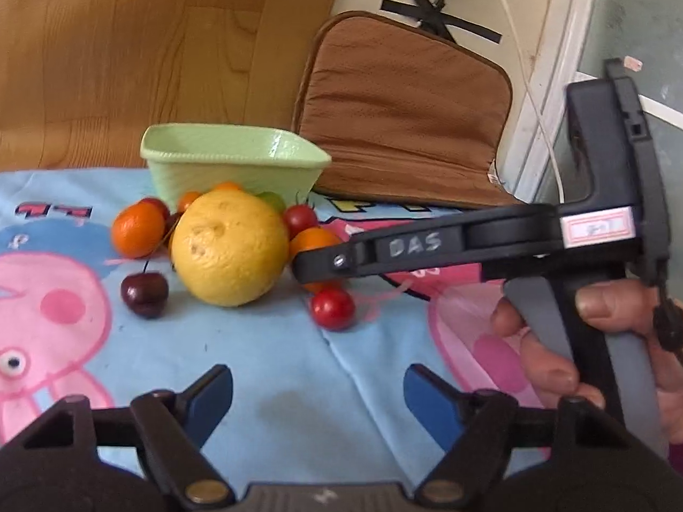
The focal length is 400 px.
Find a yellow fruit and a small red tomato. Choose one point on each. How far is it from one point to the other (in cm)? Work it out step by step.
Yellow fruit: at (229, 241), depth ≈ 20.1 cm
Small red tomato: at (334, 308), depth ≈ 22.2 cm
Offset across the image ≈ 6.5 cm
Depth offset = 22.2 − 20.1 = 2.1 cm
Distance = √(offset across the image² + depth offset²) = √(6.5² + 2.1²) = 6.8 cm
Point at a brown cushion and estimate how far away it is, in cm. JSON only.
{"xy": [408, 113], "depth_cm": 54.0}
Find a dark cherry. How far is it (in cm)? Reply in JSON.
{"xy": [146, 289], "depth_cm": 20.0}
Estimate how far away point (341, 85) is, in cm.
48.6
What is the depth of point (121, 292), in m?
0.20
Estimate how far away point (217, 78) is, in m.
0.44
